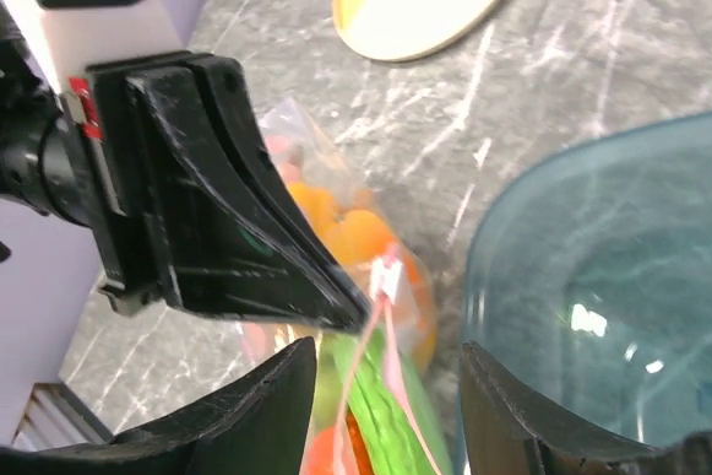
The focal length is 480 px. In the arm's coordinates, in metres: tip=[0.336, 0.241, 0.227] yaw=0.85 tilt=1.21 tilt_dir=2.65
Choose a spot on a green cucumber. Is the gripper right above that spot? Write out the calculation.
Green cucumber: pixel (405, 473)
Spot straight below the gripper: (560, 391)
Offset right in the image ~ -0.061 m
Offset up in the image ~ -0.047 m
Image right, in the arm's axes = (cos(yaw), sin(yaw)) = (cos(0.85), sin(0.85)) = (0.660, 0.751)
Image up, in the arm's axes = (-sin(yaw), cos(yaw)) = (-0.751, 0.660)
Move = offset right * image right + offset up * image up = -0.061 * (0.660, 0.751) + (-0.047) * (-0.751, 0.660) = (-0.005, -0.077) m
Target = tip + move = (0.336, 0.241) + (-0.005, -0.077) = (0.331, 0.164) m
Distance to move = sqrt((-0.005)**2 + (-0.077)**2) = 0.077 m
Lined up (within 0.02 m)? 0.077 >= 0.02, so no
